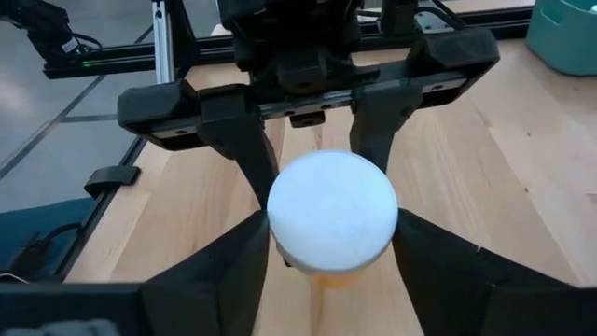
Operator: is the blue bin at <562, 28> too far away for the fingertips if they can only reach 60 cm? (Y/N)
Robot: N.
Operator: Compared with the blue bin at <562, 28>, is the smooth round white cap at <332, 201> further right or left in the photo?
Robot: Left.
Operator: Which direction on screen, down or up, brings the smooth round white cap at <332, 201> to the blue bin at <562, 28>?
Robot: Up.
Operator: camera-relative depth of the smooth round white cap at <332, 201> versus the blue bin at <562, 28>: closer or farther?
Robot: Closer.
